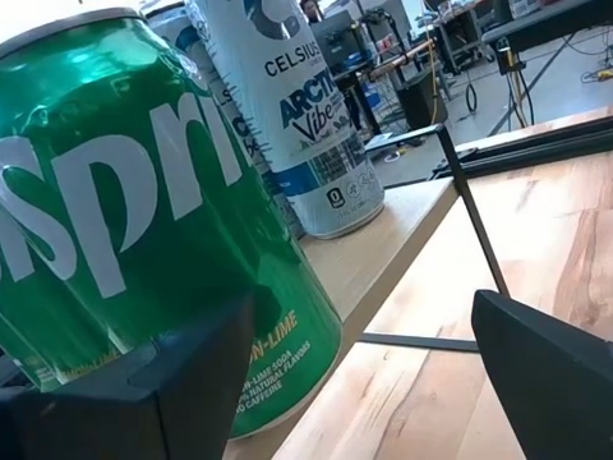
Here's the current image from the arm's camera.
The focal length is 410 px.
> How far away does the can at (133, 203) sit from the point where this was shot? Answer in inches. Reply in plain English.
Close to 4 in.
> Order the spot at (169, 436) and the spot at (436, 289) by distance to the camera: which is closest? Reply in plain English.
The spot at (169, 436) is nearer the lens.
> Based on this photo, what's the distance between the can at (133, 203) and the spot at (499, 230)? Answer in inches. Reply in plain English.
About 17 in, straight-line.
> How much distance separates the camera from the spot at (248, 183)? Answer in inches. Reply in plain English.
Close to 5 in.
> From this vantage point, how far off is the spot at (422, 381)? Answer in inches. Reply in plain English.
12 in or so.
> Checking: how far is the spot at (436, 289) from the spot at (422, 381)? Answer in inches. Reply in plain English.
Somewhere around 5 in.
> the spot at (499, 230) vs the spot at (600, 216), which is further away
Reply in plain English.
The more distant is the spot at (499, 230).
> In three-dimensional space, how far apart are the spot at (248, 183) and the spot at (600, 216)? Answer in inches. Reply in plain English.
It's about 16 in.
